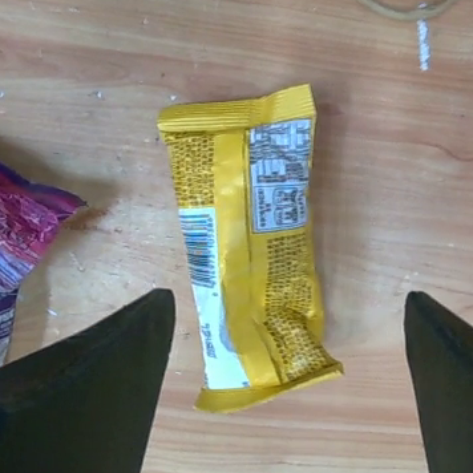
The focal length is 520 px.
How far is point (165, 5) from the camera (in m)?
0.20
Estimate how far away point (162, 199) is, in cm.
21.8
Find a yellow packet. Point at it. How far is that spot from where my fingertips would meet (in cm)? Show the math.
Where the fingertips would meet: at (287, 305), depth ≈ 14.9 cm
Yellow packet: at (238, 153), depth ≈ 19.3 cm
Forward = object depth − fingertip depth = 19.3 − 14.9 = 4.4 cm
Right of the fingertips ≈ -2.0 cm
Down from the fingertips ≈ -5.1 cm
Distance = √(forward² + right² + down²) = √(4.4² + (-2.0)² + (-5.1)²) = 7.0 cm
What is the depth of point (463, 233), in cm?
22.7
